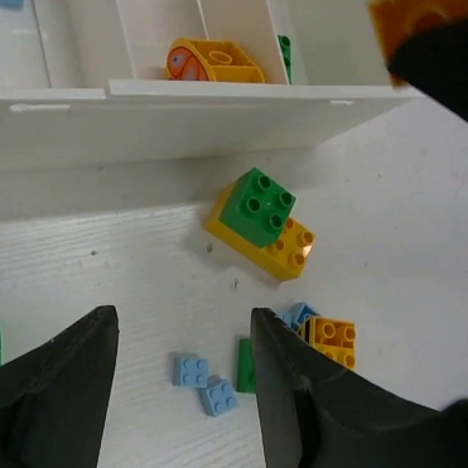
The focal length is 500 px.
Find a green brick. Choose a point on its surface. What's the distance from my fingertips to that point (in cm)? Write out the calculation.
Where the fingertips would meet: pixel (190, 318), depth ≈ 14.9 cm
Green brick: pixel (259, 206), depth ≈ 26.9 cm
Forward = object depth - fingertip depth = 26.9 - 14.9 = 12.0 cm
Right of the fingertips ≈ 3.3 cm
Down from the fingertips ≈ -4.8 cm
Straight-line distance = √(forward² + right² + down²) = √(12.0² + 3.3² + (-4.8)²) = 13.3 cm
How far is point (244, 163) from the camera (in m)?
0.321
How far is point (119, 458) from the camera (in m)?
0.251
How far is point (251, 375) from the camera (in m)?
0.284
